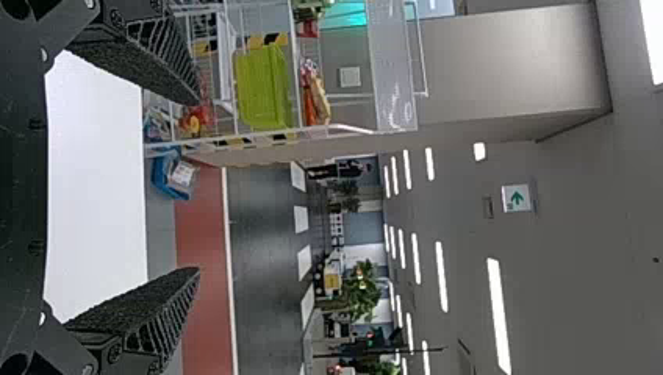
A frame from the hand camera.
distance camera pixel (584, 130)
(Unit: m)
Roughly 2.260 metres.
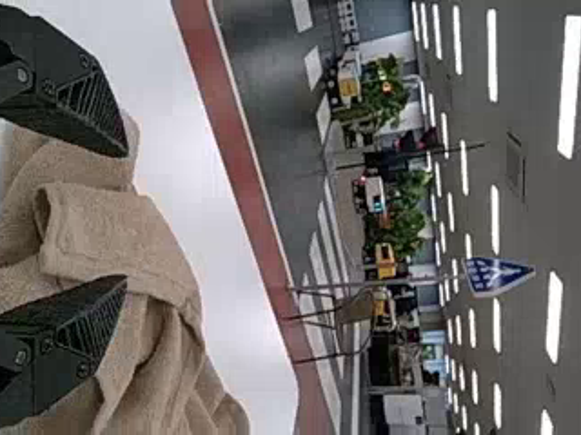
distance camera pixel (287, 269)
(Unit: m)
Roughly 3.818 metres.
